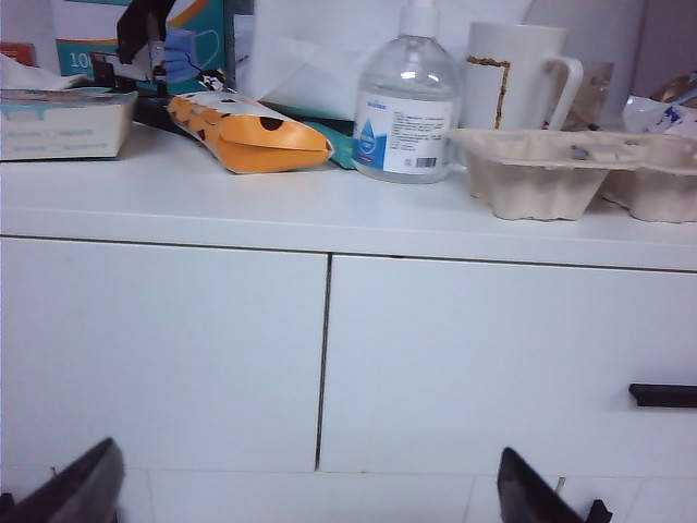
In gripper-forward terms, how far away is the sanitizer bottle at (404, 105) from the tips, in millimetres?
I'd say 312 millimetres.
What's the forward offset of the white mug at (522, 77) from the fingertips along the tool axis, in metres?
0.378 metres or so.
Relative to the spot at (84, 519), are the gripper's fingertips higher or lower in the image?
In the image, the gripper's fingertips appear higher than the spot at (84, 519).
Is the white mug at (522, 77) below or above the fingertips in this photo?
In the photo, the white mug at (522, 77) is above the fingertips.
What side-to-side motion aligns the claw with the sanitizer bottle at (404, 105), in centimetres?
About 3.9 centimetres right.
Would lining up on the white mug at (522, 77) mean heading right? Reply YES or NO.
YES
